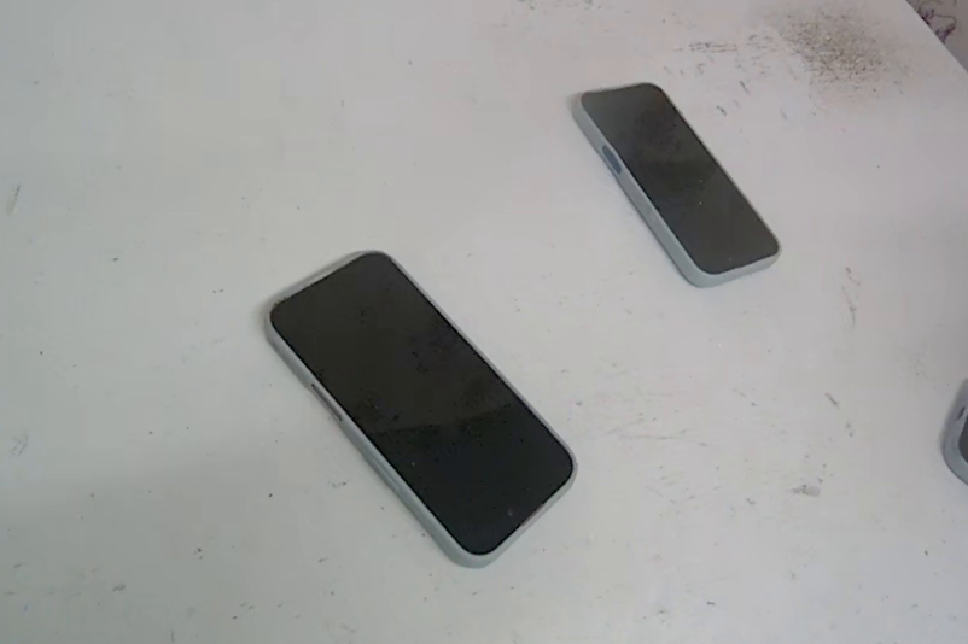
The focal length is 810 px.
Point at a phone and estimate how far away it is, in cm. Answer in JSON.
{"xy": [465, 452], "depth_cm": 36.4}
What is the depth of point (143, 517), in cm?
31.8
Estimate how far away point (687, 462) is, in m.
0.409
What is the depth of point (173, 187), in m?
0.404
